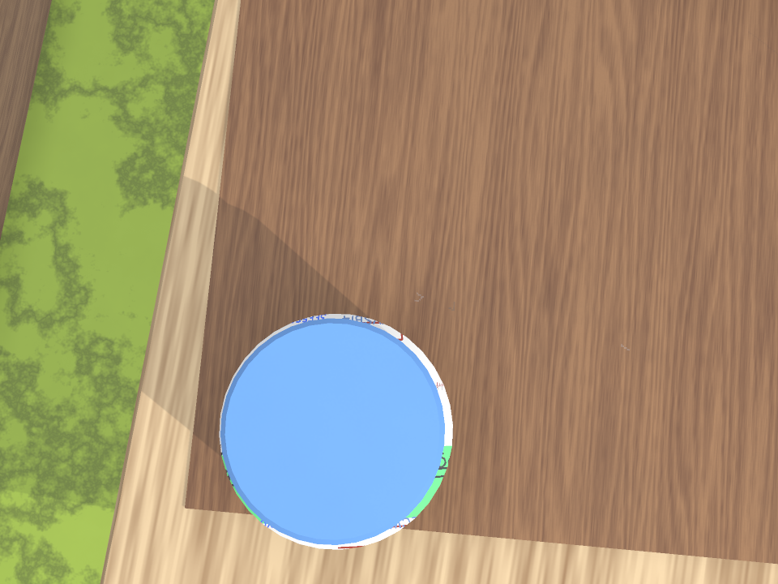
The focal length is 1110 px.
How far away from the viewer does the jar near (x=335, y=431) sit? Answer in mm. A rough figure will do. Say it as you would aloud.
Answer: three hundred ninety-eight millimetres
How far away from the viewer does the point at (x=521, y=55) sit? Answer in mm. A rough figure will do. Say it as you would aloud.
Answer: five hundred thirteen millimetres
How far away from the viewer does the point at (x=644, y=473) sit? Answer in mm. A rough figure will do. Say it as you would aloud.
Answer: four hundred eighty-nine millimetres
